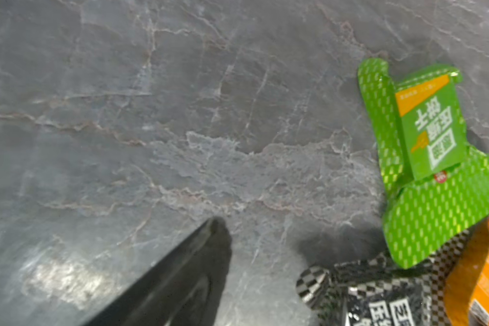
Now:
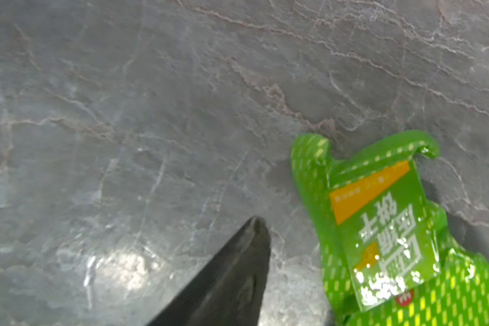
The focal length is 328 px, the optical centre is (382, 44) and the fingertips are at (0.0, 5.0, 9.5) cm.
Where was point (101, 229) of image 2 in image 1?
[220, 118]
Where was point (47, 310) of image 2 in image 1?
[178, 177]
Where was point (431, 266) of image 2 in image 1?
[461, 152]
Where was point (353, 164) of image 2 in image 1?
[405, 80]
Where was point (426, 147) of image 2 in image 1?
[455, 72]
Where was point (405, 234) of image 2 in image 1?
[445, 126]
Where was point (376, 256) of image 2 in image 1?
[425, 140]
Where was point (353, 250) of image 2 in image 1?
[410, 135]
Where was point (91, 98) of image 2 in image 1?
[214, 17]
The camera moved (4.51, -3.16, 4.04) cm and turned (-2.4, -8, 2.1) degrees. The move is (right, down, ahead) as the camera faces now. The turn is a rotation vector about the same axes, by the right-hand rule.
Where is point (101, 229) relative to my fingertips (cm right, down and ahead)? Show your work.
Match in image 1: (220, 118)
Lens distortion: small
With the camera's turn undone = (220, 118) rotated by (2.4, 8, -2.1) degrees = (277, 105)
Shift in x = 277 - 101 = 176 px
Pixels from centre = 277 - 382 = -105 px
Depth = (focal length × move right - pixels from centre × move ahead) / shift = (328 × 4.51 - (-105) × 4.04) / 176 = (1479.28 - (-424.2)) / 176 = 1903.48 / 176 = 10.8 cm
Right of the camera ≈ -9.3 cm
Down from the camera ≈ 5.7 cm
From the fingertips = (right, down, depth) - fingertips = (-9.3, 5.7, 10.8) - (0.0, 5.0, 9.5) = (-9.3, 0.7, 1.3) cm
Between the fingers? no
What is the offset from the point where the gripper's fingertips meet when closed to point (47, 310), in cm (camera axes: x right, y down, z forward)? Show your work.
Match in image 1: (178, 177)
Lens distortion: small
With the camera's turn undone = (178, 177) rotated by (2.4, 8, -2.1) degrees = (244, 159)
Shift in x = 244 - 47 = 197 px
Pixels from centre = 244 - 382 = -138 px
Depth = (focal length × move right - pixels from centre × move ahead) / shift = (328 × 4.51 - (-138) × 4.04) / 197 = (1479.28 - (-557.52)) / 197 = 2036.8 / 197 = 10.3 cm
Right of the camera ≈ -10.6 cm
Down from the camera ≈ 7.8 cm
From the fingertips = (right, down, depth) - fingertips = (-10.6, 7.8, 10.3) - (0.0, 5.0, 9.5) = (-10.6, 2.8, 0.8) cm
Between the fingers? no
